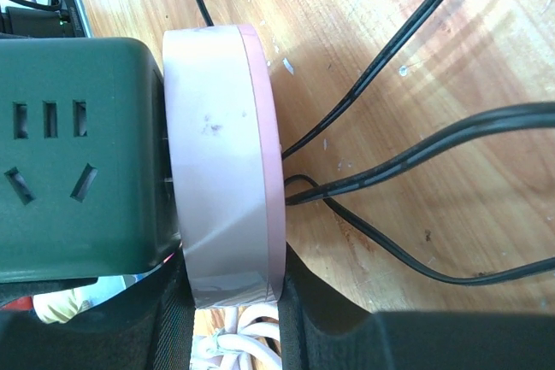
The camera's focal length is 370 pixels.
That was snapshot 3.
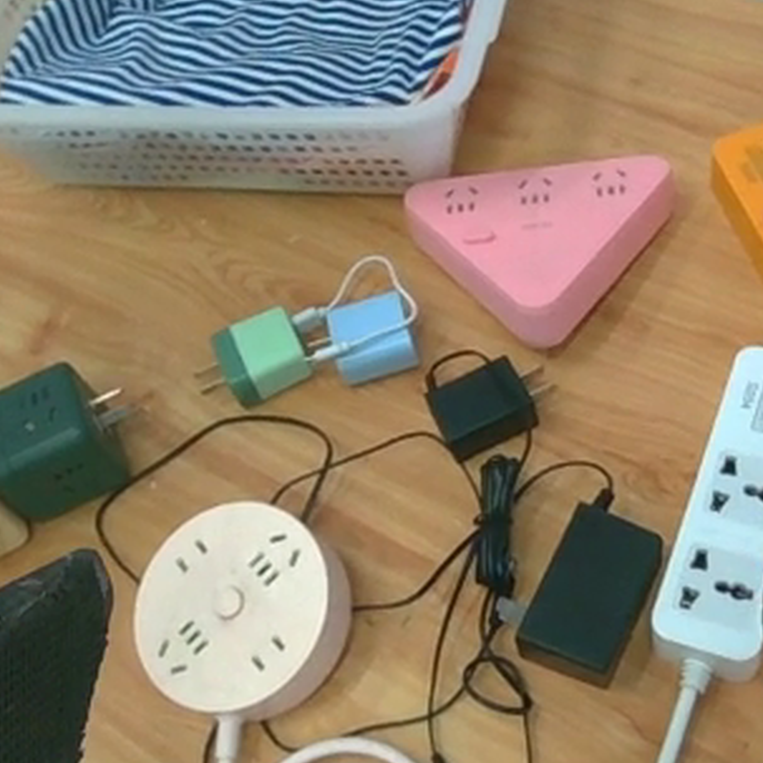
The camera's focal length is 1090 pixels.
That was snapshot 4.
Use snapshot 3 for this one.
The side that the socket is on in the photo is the left.
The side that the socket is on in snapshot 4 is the right.
